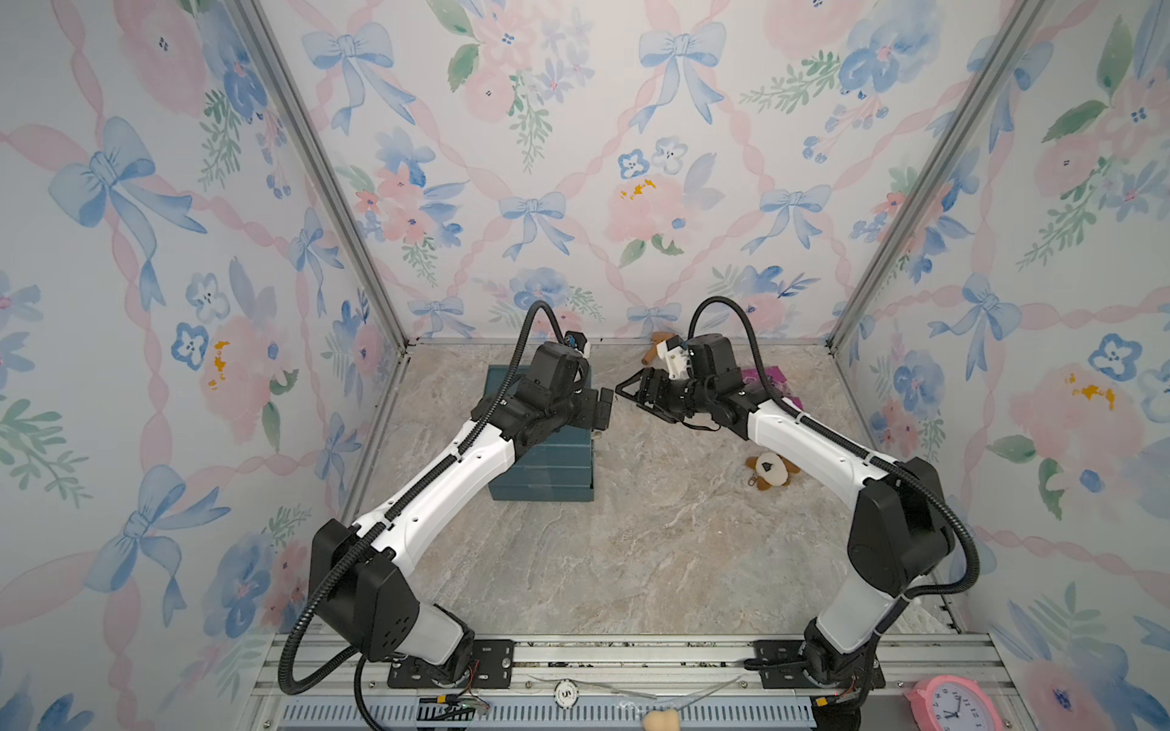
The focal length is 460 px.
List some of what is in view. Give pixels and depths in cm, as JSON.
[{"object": "pink alarm clock", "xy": [941, 702], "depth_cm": 70.6}]
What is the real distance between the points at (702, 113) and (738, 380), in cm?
52.0
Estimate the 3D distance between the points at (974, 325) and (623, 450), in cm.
69.9
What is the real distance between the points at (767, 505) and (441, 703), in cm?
69.3
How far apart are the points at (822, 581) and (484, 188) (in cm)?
102.6
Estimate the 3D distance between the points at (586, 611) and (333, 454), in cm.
61.4
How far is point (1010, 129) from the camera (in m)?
0.752
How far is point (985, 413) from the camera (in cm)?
79.8
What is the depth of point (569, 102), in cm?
83.1
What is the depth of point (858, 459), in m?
0.517
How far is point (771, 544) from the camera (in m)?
0.892
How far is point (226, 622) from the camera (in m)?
0.678
